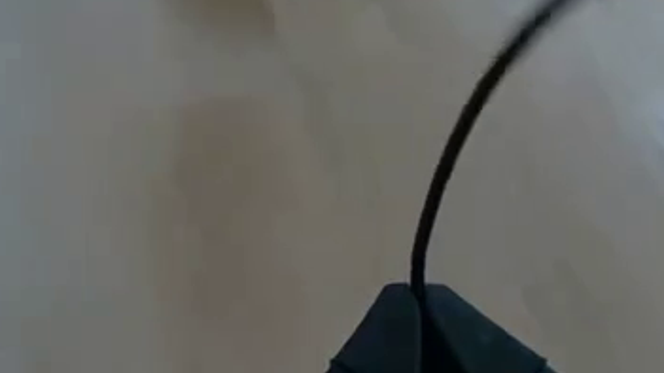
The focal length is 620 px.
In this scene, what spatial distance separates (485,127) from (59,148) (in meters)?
0.138

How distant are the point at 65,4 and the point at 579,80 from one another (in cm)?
19.4

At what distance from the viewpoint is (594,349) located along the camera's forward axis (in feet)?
0.524

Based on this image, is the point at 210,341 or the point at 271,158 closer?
the point at 210,341

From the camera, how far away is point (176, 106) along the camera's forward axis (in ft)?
0.688

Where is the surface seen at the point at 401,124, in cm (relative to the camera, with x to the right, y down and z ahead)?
(2.4, -2.1, 20.6)

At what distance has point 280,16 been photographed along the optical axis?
0.237m

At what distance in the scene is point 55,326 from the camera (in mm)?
164

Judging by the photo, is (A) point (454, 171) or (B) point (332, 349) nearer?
(B) point (332, 349)

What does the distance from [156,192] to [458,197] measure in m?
0.092

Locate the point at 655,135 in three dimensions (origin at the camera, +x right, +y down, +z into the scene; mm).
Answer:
(109, -17, 204)

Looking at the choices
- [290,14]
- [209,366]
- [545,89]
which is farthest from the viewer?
[290,14]

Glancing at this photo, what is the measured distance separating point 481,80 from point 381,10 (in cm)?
5.0

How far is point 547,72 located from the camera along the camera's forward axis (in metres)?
0.221

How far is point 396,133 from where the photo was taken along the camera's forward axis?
0.668 ft

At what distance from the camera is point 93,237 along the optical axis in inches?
7.09

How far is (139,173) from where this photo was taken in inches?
7.62
